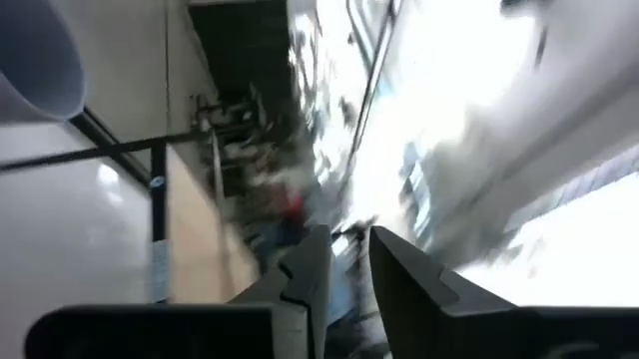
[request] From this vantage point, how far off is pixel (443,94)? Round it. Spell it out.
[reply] two hundred seventy centimetres
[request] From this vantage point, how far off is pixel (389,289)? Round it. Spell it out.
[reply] eight centimetres
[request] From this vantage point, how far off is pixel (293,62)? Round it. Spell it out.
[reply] three hundred forty-eight centimetres
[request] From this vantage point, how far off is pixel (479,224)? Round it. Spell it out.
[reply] two hundred fifty-nine centimetres
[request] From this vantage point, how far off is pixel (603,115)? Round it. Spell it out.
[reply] one hundred seventy-five centimetres
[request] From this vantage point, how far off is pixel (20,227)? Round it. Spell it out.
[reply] twenty-five centimetres
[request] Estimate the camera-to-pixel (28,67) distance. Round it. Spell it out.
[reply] twenty-four centimetres
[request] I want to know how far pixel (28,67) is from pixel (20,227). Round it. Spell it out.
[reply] twelve centimetres
